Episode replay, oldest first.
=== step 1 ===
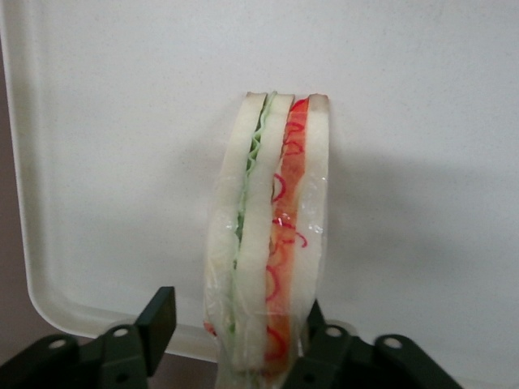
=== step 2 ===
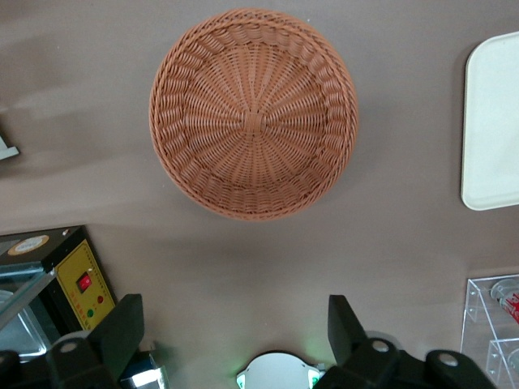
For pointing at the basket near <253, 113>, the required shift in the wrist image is up.
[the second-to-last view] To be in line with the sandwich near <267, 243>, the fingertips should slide 0.014m to the right.
